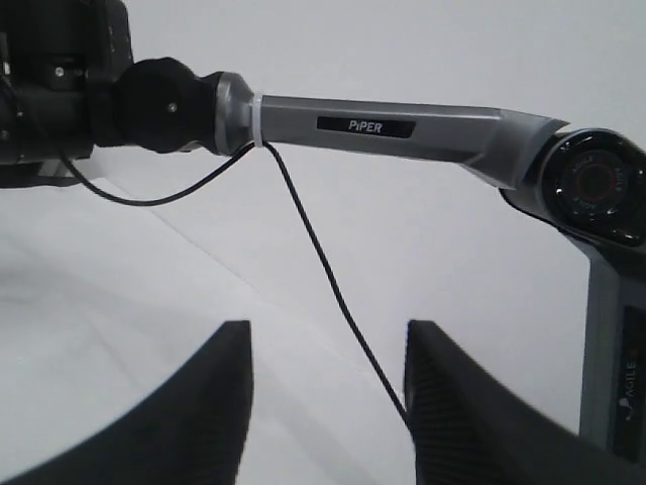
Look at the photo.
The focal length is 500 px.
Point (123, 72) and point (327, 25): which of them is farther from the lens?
point (327, 25)
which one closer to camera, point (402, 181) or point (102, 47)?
point (102, 47)
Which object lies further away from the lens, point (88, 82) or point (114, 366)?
point (114, 366)
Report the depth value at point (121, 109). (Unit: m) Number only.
0.295
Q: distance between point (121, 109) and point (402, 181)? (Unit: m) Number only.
0.456
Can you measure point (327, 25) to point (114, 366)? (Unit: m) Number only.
0.503
